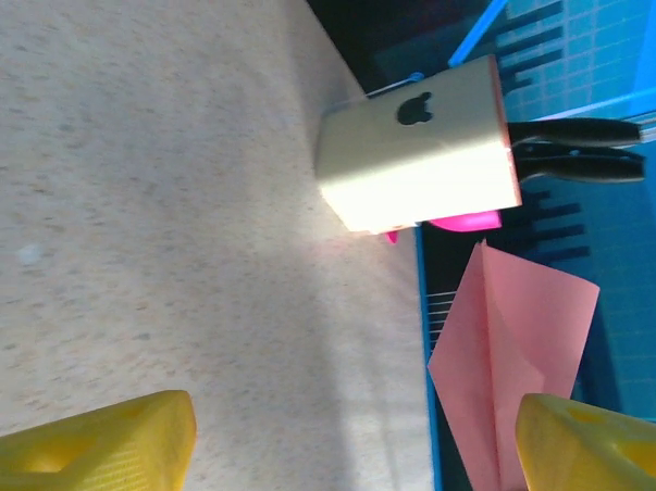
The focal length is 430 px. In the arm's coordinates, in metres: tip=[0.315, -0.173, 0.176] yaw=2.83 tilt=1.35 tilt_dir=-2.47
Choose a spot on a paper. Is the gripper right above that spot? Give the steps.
Paper: pixel (511, 342)
Spot straight below the gripper: left of the image
Error right in the image: about 0.199 m
Error up in the image: about 0.067 m
Image right, in the arm's axes = (cos(yaw), sin(yaw)) = (cos(2.83), sin(2.83)) = (-0.952, 0.307)
Image up, in the arm's axes = (-sin(yaw), cos(yaw)) = (-0.307, -0.952)
Move = error right * image right + error up * image up = 0.199 * (-0.952, 0.307) + 0.067 * (-0.307, -0.952) = (-0.210, -0.003) m
New position = tip + move = (0.315, -0.173) + (-0.210, -0.003) = (0.105, -0.176) m
Distance to move = sqrt((-0.210)^2 + (-0.003)^2) = 0.210 m
Lined up (within 0.02 m)? 0.210 >= 0.02, so no
